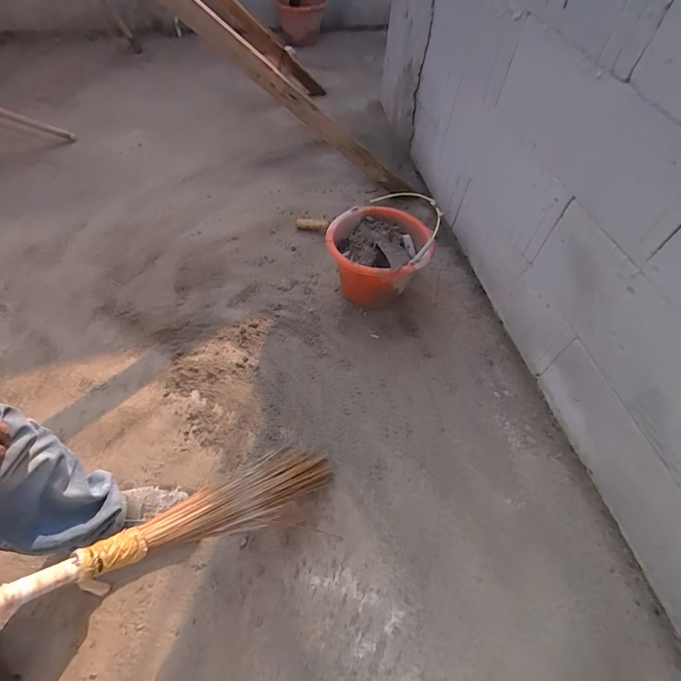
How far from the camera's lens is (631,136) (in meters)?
0.66

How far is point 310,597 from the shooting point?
767mm

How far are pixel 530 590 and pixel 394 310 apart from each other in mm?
732

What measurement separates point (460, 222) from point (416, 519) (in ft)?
2.83

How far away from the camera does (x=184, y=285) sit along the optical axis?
1209mm

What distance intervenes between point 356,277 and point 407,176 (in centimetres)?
70.3

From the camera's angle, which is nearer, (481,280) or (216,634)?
(216,634)

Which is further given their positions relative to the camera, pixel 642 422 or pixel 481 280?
pixel 481 280

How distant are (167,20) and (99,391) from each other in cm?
221.8

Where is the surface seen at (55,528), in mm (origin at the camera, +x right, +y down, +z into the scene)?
(-459, 303, 641)

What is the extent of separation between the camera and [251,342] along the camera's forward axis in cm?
109.7

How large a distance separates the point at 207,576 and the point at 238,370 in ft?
1.54

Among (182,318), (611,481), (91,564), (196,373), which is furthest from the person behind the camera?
(182,318)

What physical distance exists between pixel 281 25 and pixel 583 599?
2.87m

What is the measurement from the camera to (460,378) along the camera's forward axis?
41.38 inches

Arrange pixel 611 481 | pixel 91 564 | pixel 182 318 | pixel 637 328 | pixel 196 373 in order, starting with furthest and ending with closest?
pixel 182 318 → pixel 196 373 → pixel 611 481 → pixel 637 328 → pixel 91 564

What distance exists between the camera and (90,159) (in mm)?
1636

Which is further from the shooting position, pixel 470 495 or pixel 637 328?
pixel 470 495

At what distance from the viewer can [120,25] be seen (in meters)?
2.09

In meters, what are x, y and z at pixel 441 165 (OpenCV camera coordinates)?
(0.335, -0.577, 1.316)

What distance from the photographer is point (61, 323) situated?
3.702 ft

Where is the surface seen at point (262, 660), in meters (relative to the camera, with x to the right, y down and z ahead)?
(-0.139, 0.573, 0.711)

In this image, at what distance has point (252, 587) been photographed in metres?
0.78
